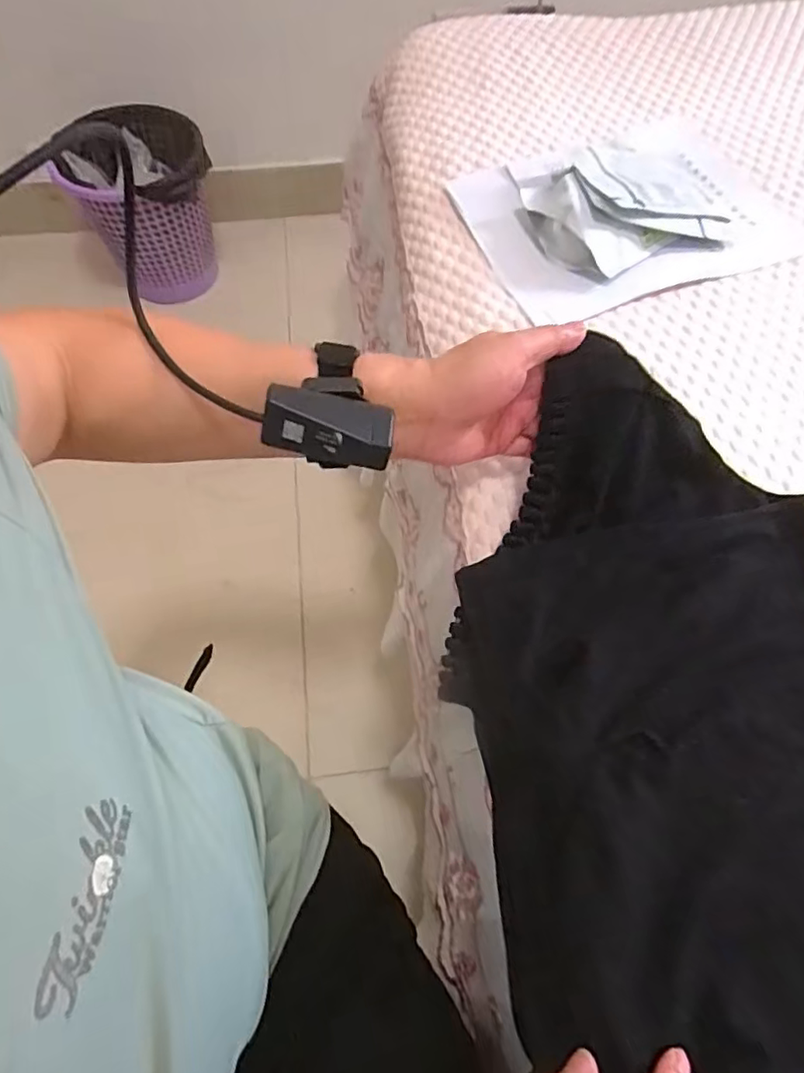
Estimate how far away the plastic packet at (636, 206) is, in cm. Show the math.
Endpoints: (530, 232), (701, 185)
Physical size ≈ 16.5 cm
Size in pixels = √((701 − 530)² + (232 − 185)²) = 177 px
Focal length ≈ 600 px
Distance = focal length × physical size ÷ size in pixels = 600 × 16.5 ÷ 177 = 55.9 cm
